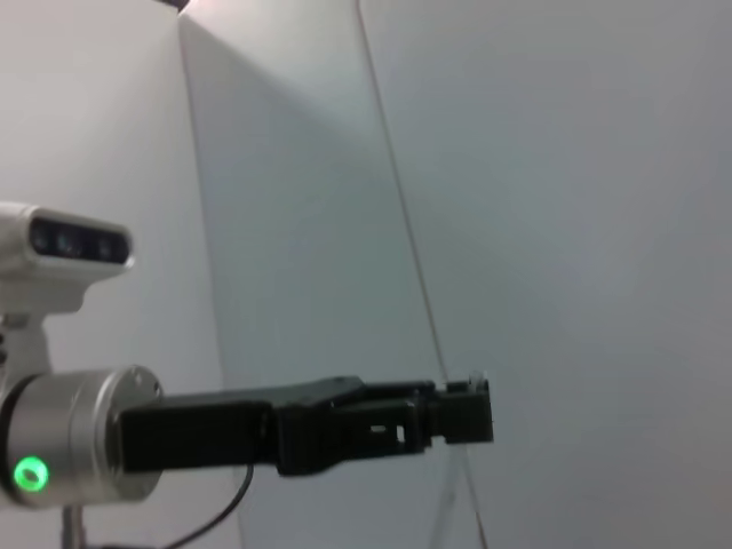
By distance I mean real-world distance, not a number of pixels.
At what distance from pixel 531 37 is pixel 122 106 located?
2.048 ft

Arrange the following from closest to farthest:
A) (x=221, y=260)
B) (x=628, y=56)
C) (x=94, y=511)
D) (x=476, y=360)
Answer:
(x=628, y=56) < (x=476, y=360) < (x=94, y=511) < (x=221, y=260)

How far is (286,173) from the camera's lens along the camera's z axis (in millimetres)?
920

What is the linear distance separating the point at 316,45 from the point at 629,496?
0.648 meters

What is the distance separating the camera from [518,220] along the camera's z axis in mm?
659

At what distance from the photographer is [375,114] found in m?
0.810

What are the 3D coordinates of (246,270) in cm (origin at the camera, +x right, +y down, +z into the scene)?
(-17.7, -0.8, 96.1)

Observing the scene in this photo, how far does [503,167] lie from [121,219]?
0.547m

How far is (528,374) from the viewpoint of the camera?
0.635 m

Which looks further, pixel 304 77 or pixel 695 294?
pixel 304 77

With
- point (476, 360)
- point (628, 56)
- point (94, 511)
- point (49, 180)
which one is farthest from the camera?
point (49, 180)

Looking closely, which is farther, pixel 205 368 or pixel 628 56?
pixel 205 368

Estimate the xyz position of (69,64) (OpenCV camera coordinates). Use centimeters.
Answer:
(-42.7, -29.7, 98.0)

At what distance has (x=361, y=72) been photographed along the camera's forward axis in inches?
32.80

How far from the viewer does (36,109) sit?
3.023 ft

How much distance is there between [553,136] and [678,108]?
0.112 m

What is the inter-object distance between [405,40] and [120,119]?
459 millimetres

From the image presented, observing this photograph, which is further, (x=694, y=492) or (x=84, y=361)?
(x=84, y=361)

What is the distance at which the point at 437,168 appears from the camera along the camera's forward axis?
73.5 centimetres

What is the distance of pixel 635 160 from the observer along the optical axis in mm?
585

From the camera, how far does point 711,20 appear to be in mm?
552

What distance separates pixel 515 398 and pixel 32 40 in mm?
801

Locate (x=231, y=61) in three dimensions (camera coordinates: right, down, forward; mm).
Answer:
(-212, -321, 1039)
